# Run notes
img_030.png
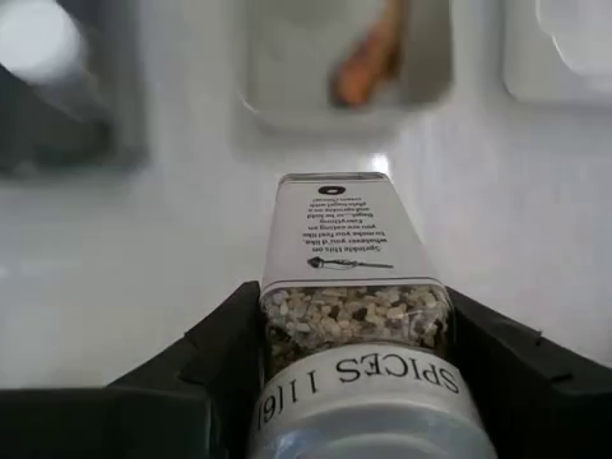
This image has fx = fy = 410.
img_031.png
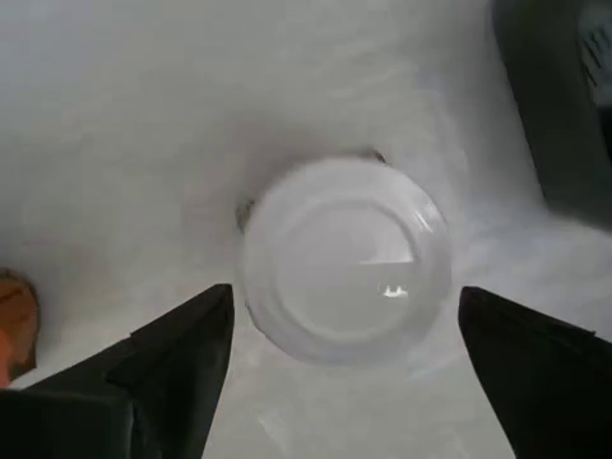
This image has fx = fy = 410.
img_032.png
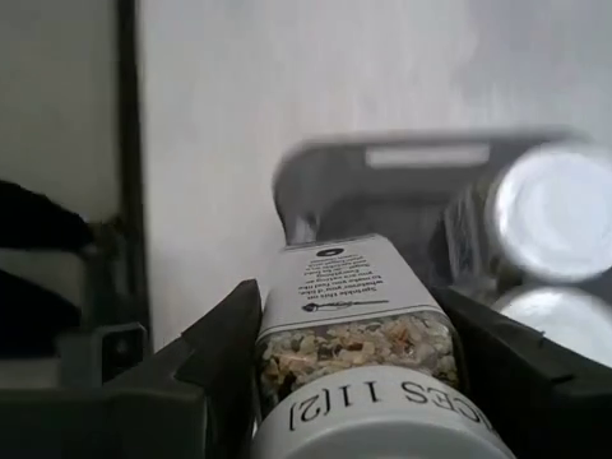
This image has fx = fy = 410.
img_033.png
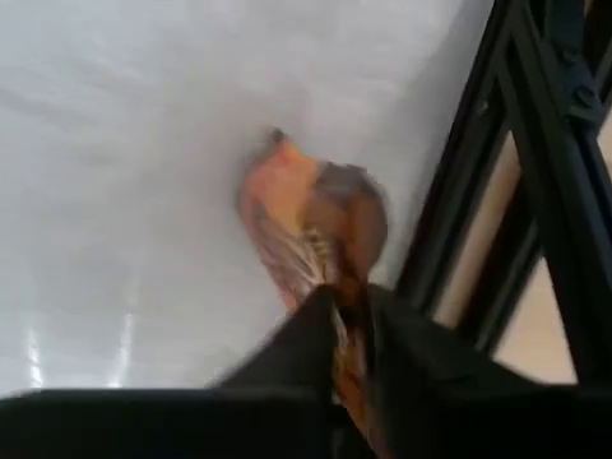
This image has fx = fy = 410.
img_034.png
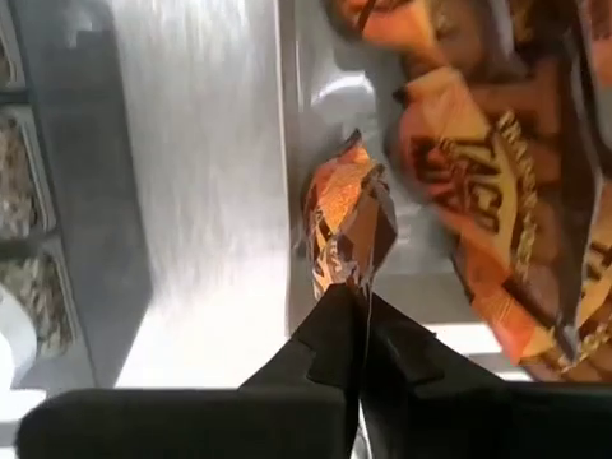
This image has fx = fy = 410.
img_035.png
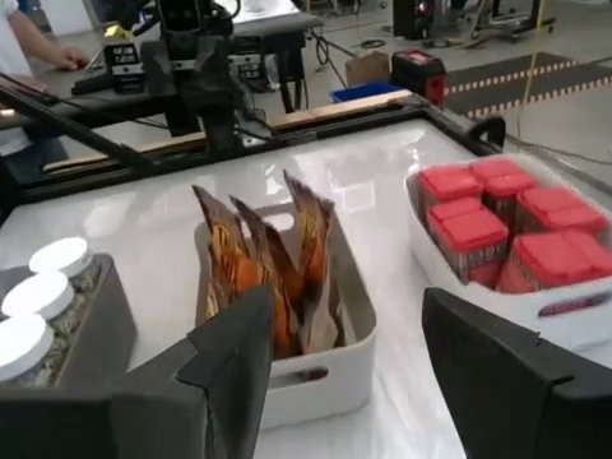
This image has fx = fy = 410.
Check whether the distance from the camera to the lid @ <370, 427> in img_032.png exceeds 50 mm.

yes

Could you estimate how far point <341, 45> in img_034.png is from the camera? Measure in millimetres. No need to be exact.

192

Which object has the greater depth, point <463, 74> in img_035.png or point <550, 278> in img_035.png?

point <463, 74> in img_035.png

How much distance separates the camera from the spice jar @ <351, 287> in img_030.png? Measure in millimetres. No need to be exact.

89

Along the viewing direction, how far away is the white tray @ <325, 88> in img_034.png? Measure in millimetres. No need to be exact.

199

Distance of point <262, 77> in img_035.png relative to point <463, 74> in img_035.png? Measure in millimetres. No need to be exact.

3426

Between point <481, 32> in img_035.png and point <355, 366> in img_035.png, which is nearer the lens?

point <355, 366> in img_035.png

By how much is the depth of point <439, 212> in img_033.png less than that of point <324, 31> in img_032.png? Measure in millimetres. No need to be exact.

65

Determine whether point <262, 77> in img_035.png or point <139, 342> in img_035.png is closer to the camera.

point <139, 342> in img_035.png

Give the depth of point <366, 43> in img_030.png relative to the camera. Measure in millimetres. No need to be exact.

317

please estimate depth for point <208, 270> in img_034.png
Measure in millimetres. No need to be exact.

234

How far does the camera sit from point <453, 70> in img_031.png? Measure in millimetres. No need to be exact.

190

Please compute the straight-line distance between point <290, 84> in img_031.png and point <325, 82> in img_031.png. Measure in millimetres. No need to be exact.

16

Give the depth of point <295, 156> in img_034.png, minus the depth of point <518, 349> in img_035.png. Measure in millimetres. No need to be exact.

142

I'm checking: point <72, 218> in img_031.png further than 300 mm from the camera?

no

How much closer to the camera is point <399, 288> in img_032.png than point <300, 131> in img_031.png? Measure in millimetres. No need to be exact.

94

